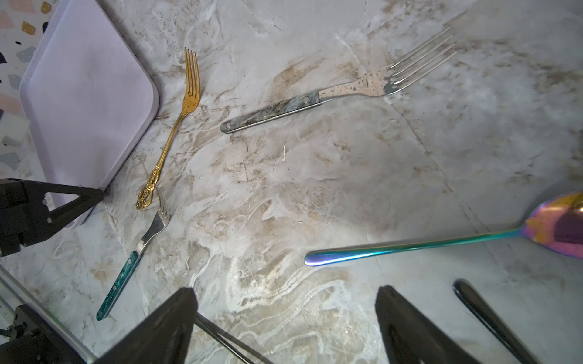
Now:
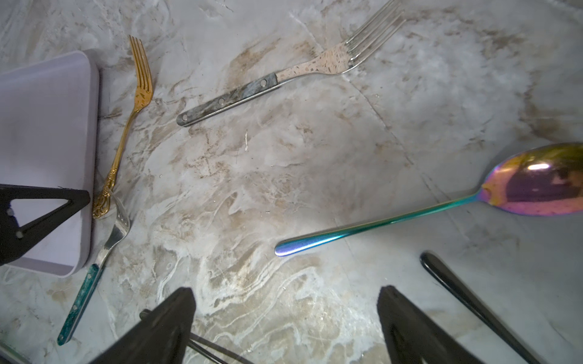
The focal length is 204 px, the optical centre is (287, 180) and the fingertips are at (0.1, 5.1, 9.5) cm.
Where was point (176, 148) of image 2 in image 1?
[217, 152]
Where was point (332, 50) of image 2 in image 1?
[377, 73]
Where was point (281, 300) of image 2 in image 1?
[307, 308]
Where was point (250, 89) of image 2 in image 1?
[292, 105]
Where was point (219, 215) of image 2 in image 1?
[253, 219]
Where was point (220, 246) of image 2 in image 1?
[252, 248]
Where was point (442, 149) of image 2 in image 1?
[484, 180]
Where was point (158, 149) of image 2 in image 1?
[200, 152]
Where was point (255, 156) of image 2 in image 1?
[292, 167]
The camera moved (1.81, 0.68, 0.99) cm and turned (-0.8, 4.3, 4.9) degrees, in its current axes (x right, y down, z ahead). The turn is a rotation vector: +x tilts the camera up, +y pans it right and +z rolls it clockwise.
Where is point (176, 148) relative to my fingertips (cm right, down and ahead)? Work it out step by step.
Match in image 1: (217, 152)
Lens distortion: small
Corrected for the turn = (217, 152) rotated by (0.8, -4.3, -4.9) degrees = (197, 155)
Parallax in x = 197 − 176 = 21 px
Pixels from centre = 197 − 287 = -90 px
Depth = (focal length × move right − pixels from centre × move ahead) / parallax = (204 × 1.81 − (-90) × 0.99) / 21 = (369.24 − (-89.1)) / 21 = 458.34 / 21 = 21.8 cm
Right of the camera ≈ -11.8 cm
Down from the camera ≈ -3.2 cm
From the fingertips = (right, down, depth) − fingertips = (-11.8, -3.2, 21.8) − (0.1, 5.1, 9.5) = (-11.9, -8.3, 12.3) cm
Would closing now pinch that exact spot? no
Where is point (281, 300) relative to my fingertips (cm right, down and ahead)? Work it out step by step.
Match in image 1: (307, 308)
Lens distortion: small
Corrected for the turn = (307, 308) rotated by (0.8, -4.3, -4.9) degrees = (302, 302)
Parallax in x = 302 − 281 = 21 px
Pixels from centre = 302 − 287 = 15 px
Depth = (focal length × move right − pixels from centre × move ahead) / parallax = (204 × 1.81 − 15 × 0.99) / 21 = (369.24 − 14.85) / 21 = 354.39 / 21 = 16.9 cm
Right of the camera ≈ -0.5 cm
Down from the camera ≈ 9.2 cm
From the fingertips = (right, down, depth) − fingertips = (-0.5, 9.2, 16.9) − (0.1, 5.1, 9.5) = (-0.6, 4.1, 7.4) cm
Would closing now pinch that exact spot? no
